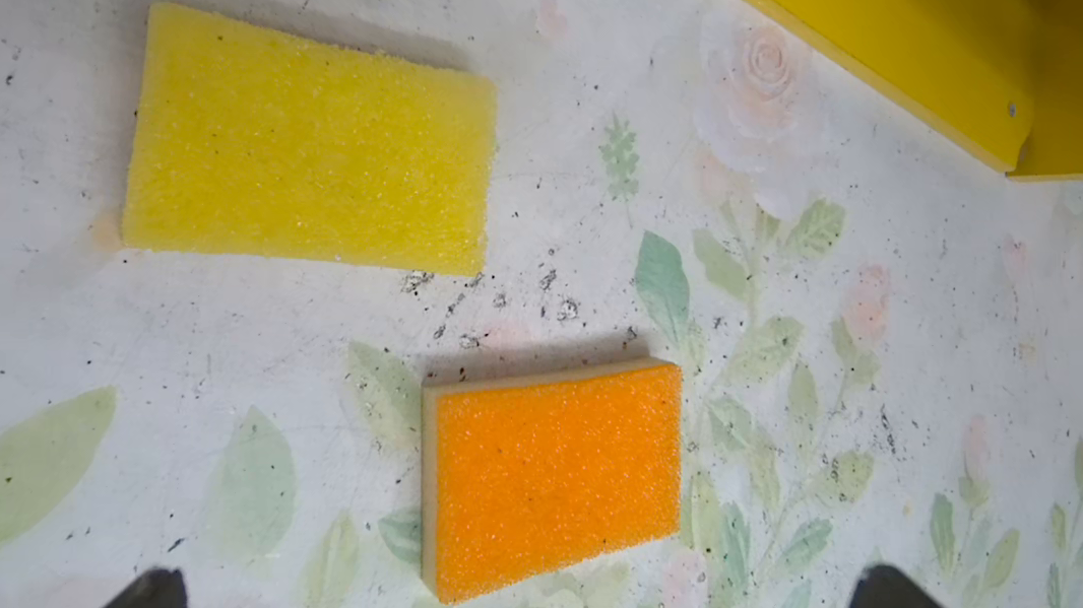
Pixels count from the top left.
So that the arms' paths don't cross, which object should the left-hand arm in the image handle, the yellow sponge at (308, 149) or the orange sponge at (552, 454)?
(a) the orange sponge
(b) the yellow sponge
b
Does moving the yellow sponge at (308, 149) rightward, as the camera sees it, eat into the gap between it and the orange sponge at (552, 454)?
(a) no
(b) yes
b
